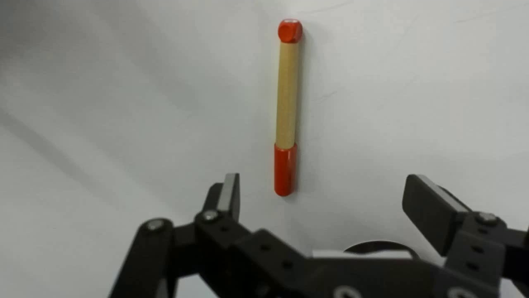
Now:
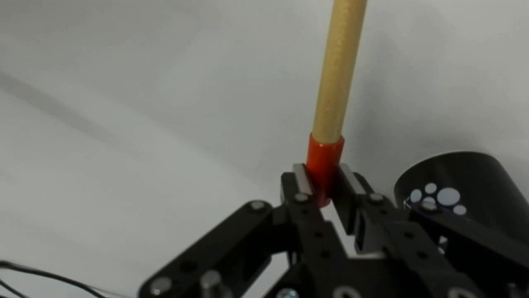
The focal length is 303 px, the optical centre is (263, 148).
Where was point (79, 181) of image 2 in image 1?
[57, 220]
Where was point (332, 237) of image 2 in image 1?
on the gripper
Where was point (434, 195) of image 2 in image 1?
hidden
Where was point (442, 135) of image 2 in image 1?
[371, 225]
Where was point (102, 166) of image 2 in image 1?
[82, 210]
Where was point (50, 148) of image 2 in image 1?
[40, 188]
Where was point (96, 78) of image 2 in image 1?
[98, 140]
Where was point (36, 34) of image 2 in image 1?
[59, 102]
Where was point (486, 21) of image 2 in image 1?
[397, 149]
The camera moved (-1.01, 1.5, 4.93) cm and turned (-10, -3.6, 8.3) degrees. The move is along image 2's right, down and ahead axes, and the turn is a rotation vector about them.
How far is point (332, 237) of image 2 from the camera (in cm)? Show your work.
Same point in image 1: it moves with the camera, so can't triangulate
Depth by eye ≈ 9.6 cm
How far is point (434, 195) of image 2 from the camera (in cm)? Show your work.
Same point in image 1: hidden, so can't triangulate
Depth by eye ≈ 21.2 cm
